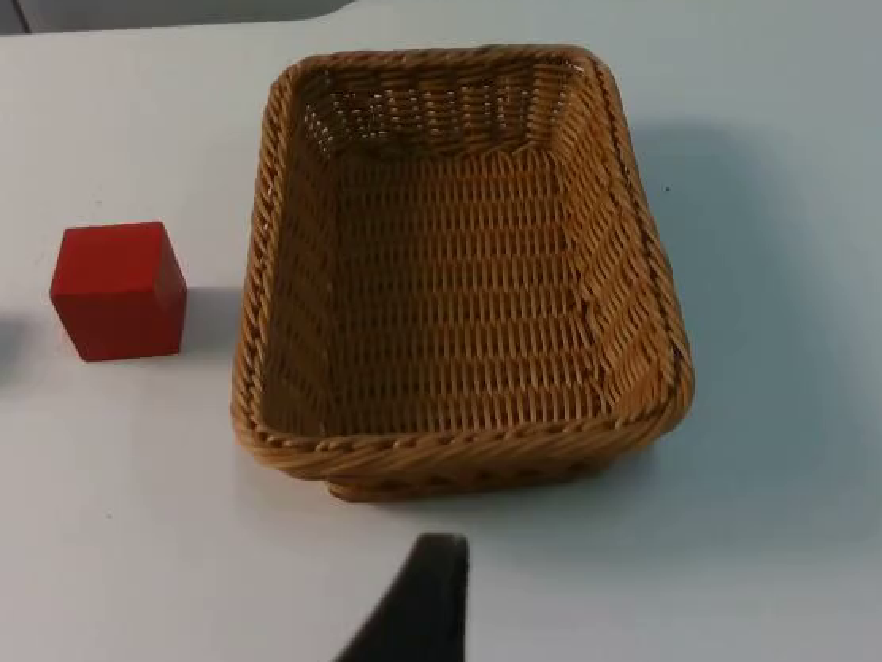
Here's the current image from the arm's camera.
Prompt: Would making a life-size cutout of the red cube at pixel (119, 291) as large as the basket at pixel (452, 262) really is require scaling it up?
Response: yes

Prompt: Suppose the length of the basket at pixel (452, 262) minus the length of the red cube at pixel (119, 291) came out above zero. Must something have gone wrong?
Response: no

Prompt: With the gripper at the image centre, which of its sides is more likely to bump the red cube at pixel (119, 291), right or left?
Response: left

Prompt: A person stands in front of the camera, facing it. Which of their hands, right or left, is farther from the red cube at pixel (119, 291)?
Response: left

